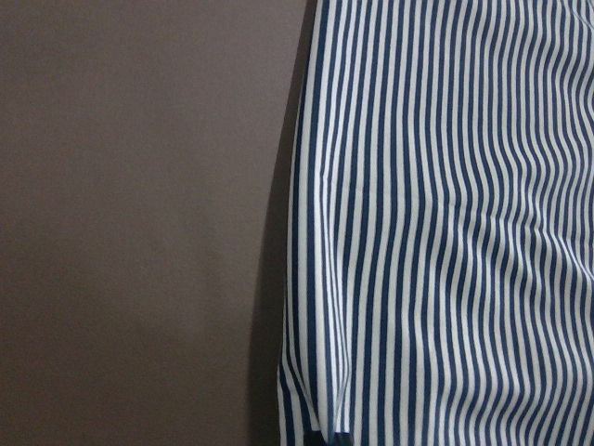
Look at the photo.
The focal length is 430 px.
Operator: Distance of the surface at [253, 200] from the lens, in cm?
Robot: Estimated at 17.8 centimetres.
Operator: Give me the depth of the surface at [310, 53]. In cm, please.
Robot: About 19.8 centimetres.
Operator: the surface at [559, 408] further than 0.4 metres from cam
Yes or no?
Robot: No
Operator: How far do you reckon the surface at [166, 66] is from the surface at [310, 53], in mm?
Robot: Looks like 65 millimetres.
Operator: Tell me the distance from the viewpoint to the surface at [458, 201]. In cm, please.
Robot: It's roughly 20.5 centimetres from the lens.
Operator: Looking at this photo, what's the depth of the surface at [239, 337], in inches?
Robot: I'd estimate 6.6 inches.
